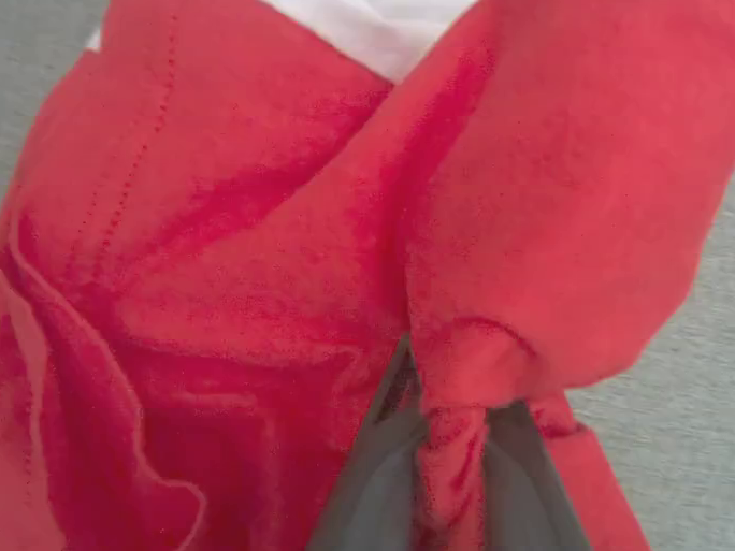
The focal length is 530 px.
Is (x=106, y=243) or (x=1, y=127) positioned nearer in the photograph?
(x=106, y=243)

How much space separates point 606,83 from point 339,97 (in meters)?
0.060

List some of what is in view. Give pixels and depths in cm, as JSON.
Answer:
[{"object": "garment", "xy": [341, 232], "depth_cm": 11.0}]

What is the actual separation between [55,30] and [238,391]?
0.402 ft

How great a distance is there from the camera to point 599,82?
85 millimetres

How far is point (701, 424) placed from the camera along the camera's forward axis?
147 mm

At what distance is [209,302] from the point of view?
0.382 ft

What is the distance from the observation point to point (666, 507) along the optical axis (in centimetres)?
14.4

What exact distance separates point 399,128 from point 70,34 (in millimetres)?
114

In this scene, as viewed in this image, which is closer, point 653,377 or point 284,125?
point 284,125

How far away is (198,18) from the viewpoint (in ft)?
0.383

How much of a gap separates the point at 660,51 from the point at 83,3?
0.160 meters

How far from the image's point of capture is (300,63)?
12.1 cm

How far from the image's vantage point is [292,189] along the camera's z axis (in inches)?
4.79

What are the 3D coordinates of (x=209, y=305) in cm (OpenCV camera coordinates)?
(-3.3, 0.7, 11.6)

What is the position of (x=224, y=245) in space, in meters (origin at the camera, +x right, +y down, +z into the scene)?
(-0.030, -0.006, 0.116)

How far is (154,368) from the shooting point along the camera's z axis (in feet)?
0.395

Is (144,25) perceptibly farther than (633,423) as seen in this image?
No
